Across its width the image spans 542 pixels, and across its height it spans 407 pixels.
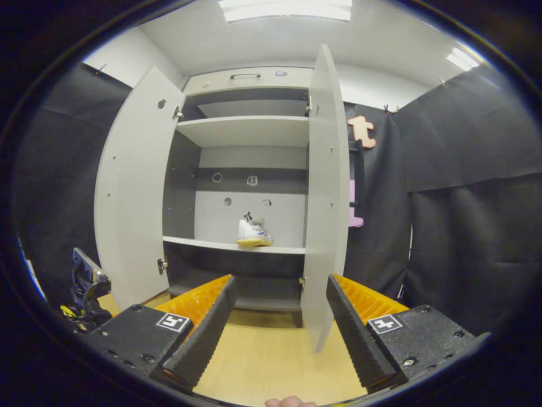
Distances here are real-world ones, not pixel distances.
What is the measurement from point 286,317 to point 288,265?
0.860ft

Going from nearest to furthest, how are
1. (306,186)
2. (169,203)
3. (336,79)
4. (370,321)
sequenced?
(370,321), (336,79), (169,203), (306,186)

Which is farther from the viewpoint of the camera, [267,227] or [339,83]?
[267,227]

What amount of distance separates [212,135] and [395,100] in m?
1.630

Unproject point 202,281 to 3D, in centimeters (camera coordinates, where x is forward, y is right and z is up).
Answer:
(61.5, -27.5, -34.3)

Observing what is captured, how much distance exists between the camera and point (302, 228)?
744mm

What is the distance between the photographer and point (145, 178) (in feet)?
1.411

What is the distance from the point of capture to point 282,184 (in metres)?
0.766

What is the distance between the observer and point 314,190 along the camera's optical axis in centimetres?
40.8

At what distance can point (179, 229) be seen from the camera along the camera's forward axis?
645 millimetres

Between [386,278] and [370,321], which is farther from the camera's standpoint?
[386,278]

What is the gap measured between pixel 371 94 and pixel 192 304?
1843mm

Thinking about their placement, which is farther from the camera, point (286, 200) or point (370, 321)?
point (286, 200)

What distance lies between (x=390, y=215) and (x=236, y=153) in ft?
3.262

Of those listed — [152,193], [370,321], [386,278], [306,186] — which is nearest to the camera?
[370,321]

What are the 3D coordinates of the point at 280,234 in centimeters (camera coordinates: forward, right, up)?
(75.1, 3.9, -14.7)

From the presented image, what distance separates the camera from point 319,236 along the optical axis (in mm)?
340

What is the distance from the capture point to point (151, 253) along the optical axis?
0.447 metres

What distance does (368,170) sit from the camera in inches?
40.62

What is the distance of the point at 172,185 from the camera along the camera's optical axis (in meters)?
0.588

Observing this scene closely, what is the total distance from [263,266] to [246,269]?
0.261 feet

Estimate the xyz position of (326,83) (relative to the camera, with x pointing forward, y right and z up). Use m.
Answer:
(0.282, 0.110, 0.284)

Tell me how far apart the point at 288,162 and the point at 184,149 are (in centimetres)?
44.9
